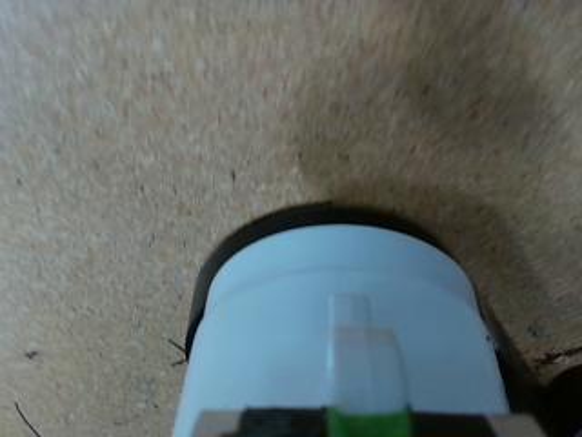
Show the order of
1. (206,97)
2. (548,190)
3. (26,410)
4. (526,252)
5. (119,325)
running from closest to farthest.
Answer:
(206,97)
(548,190)
(526,252)
(119,325)
(26,410)

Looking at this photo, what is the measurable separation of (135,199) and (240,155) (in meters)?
0.05

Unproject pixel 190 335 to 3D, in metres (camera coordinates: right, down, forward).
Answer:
(-0.043, 0.046, 0.216)

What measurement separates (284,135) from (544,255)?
0.403 feet

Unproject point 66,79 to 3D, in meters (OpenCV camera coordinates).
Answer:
(-0.074, -0.044, 0.178)

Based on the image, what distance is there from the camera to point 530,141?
0.20 meters

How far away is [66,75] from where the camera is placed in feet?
0.58

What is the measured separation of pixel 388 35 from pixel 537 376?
20.8 cm

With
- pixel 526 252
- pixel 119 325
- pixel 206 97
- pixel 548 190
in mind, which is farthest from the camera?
pixel 119 325

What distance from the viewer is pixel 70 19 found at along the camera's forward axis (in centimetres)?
16.5

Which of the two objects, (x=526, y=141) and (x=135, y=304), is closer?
(x=526, y=141)

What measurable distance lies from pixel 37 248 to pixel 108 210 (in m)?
0.04

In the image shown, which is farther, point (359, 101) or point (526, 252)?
point (526, 252)

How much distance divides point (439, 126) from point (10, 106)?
143 mm

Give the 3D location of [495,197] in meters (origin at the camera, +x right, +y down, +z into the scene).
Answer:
(0.074, -0.008, 0.212)

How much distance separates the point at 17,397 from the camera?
30.4cm

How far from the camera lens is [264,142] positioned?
194 mm

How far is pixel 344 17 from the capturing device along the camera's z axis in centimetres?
16.5

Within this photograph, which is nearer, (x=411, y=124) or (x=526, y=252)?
(x=411, y=124)

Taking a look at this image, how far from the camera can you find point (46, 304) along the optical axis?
25.2cm

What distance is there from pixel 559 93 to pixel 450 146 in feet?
0.12

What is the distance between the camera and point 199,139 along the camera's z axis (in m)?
0.19

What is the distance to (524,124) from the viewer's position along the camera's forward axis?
0.625 ft
